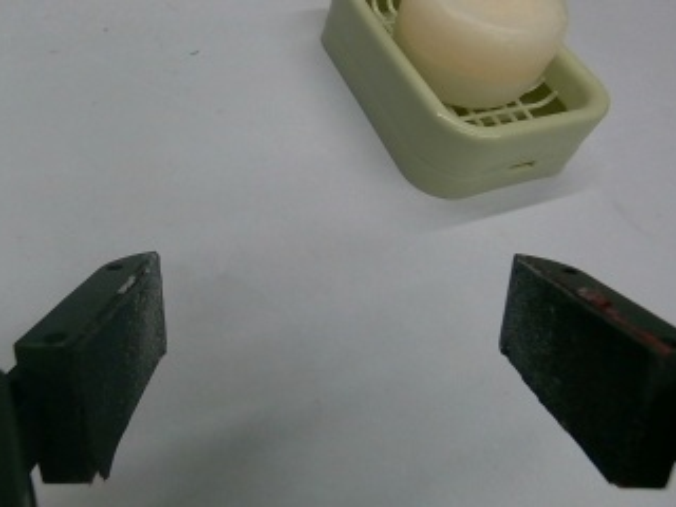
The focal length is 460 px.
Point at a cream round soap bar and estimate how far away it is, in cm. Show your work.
Pixel: (480, 45)
Edges: (406, 53), (554, 53)
Size in pixels = 554 - 406 = 148 px
True size ≈ 5.7 cm
Depth = focal length · true size / size in pixels = 460 · 5.7 / 148 = 17.7 cm
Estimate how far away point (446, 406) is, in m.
0.145
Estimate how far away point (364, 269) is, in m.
0.167
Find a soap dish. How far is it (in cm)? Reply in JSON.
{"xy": [465, 153], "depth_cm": 17.0}
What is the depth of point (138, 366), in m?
0.082
